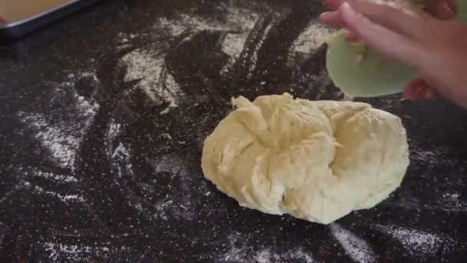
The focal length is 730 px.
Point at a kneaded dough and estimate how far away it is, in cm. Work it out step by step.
Pixel: (306, 157)
Opposite edges: (203, 154), (408, 158)
Span in pixels = √((408 − 203)² + (158 − 154)²) = 205 px
Physical span ≈ 22.0 cm
Depth = focal length × physical span / span in pixels = 730 × 22.0 / 205 = 78.3 cm
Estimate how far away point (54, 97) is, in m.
0.937
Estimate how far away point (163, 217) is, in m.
0.801
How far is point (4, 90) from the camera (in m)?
0.956
